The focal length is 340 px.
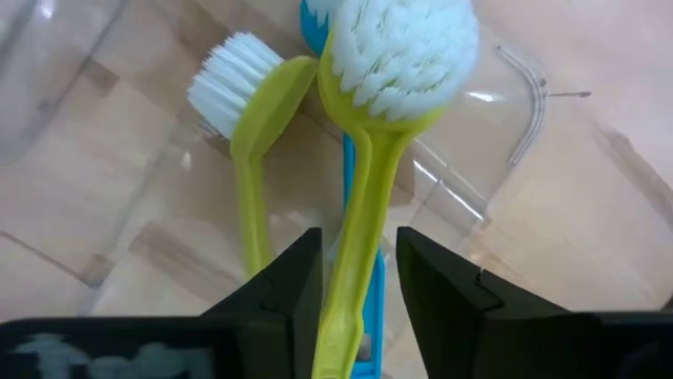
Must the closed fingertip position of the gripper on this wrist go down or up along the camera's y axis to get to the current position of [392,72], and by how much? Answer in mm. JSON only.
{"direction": "up", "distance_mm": 48}

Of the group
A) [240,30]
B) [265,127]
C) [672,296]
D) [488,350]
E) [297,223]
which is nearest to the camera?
[488,350]

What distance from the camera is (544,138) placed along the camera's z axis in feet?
0.56

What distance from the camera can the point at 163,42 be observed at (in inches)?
5.58

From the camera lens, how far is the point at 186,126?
15.0 centimetres

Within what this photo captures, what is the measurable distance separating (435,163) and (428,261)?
3.71 inches

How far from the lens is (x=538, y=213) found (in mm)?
179

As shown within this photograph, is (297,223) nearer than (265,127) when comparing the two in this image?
No

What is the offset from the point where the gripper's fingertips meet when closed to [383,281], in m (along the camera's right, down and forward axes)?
(0.012, 0.024, 0.049)

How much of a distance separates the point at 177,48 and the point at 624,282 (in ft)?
0.86

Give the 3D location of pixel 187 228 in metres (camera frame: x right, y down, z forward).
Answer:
(-0.069, 0.018, 0.160)

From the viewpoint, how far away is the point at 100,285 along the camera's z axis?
16.0 centimetres

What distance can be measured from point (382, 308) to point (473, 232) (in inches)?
2.48

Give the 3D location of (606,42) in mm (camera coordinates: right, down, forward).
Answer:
(131, -72, 164)

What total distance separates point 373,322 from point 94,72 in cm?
16.4

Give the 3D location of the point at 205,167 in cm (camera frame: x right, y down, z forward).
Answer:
(-5.9, -1.0, 15.5)

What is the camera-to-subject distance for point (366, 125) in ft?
0.31

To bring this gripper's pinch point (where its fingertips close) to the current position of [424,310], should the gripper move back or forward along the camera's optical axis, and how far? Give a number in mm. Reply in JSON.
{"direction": "back", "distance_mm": 24}

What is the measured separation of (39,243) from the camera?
0.15m

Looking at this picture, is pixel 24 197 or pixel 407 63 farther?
pixel 24 197

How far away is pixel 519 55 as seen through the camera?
0.526 ft

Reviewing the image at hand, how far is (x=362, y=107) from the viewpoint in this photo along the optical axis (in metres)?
0.09

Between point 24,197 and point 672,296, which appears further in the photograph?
point 672,296

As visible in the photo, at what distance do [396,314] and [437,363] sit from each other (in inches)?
4.25

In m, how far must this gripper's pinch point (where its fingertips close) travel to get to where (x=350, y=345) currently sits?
0.03

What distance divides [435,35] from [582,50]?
0.405 feet

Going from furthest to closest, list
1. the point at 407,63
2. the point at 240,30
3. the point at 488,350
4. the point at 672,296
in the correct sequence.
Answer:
the point at 672,296, the point at 240,30, the point at 407,63, the point at 488,350
